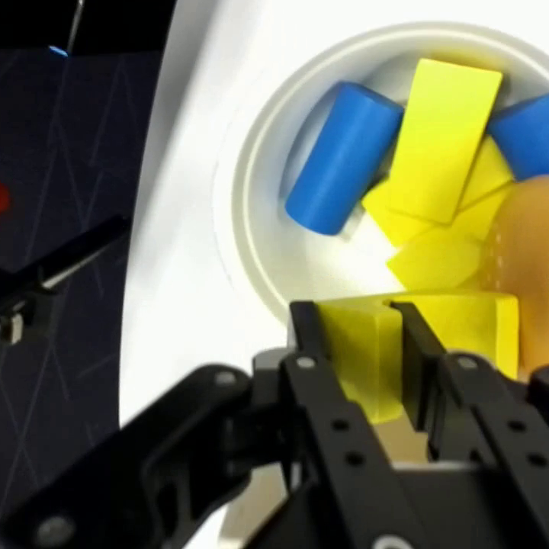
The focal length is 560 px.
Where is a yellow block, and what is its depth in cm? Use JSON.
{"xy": [453, 88], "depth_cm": 21.0}
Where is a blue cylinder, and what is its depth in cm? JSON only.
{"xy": [357, 134], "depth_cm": 22.5}
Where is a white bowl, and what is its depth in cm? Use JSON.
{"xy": [290, 264], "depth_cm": 27.4}
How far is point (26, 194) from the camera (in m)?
1.155
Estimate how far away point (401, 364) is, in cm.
15.1
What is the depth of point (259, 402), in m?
0.121
